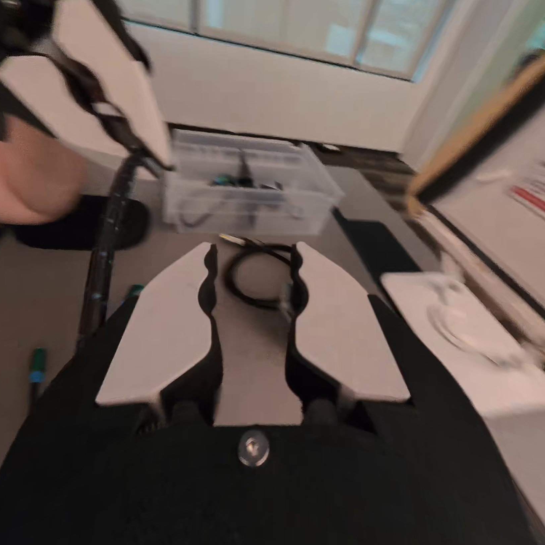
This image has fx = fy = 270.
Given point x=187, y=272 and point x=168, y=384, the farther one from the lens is point x=187, y=272.
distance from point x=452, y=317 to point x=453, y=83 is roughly 329.8 cm
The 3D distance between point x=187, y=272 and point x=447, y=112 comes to 356.8 cm.
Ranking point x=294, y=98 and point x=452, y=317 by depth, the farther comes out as point x=294, y=98.
